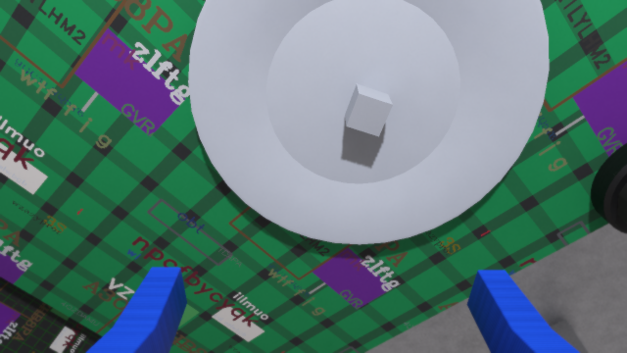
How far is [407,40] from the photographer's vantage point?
25.3cm

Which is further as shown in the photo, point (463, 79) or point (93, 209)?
point (93, 209)

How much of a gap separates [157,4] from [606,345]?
1.947 meters

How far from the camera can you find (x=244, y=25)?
24.5 cm

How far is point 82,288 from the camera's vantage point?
1.273 feet

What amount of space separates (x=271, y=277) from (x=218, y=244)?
6.3 cm

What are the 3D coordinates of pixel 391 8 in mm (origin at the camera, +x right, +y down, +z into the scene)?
(51, -111, 244)

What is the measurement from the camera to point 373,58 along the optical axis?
0.260 m

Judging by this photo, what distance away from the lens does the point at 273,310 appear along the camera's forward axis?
393 mm

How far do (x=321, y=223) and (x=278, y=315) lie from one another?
0.142m

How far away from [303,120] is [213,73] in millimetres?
73

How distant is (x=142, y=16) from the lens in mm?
256

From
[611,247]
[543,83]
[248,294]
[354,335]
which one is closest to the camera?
[543,83]

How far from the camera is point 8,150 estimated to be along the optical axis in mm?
311

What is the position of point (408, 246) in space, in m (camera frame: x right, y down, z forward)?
(0.088, 0.065, 0.345)

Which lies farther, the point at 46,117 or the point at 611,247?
the point at 611,247

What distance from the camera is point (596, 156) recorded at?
29.4 cm

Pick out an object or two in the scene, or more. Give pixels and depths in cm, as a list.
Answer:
- plate (306, 84): 27.1 cm
- cube (367, 110): 25.3 cm
